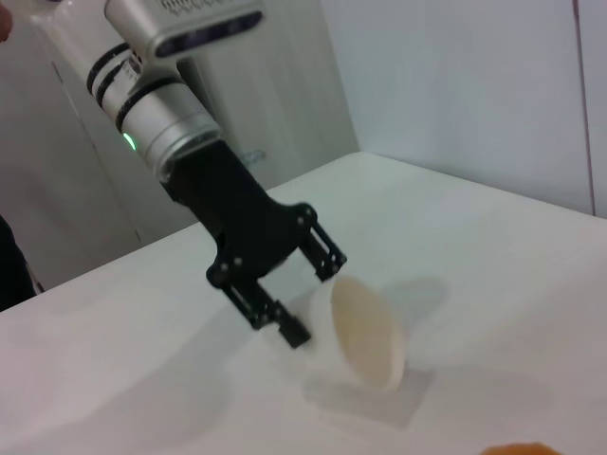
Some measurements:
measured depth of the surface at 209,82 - 7 feet
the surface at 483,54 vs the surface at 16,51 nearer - the surface at 483,54
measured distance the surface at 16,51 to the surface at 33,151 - 1 foot
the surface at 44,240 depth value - 7 feet
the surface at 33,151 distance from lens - 6 feet
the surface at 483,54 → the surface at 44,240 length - 6 feet
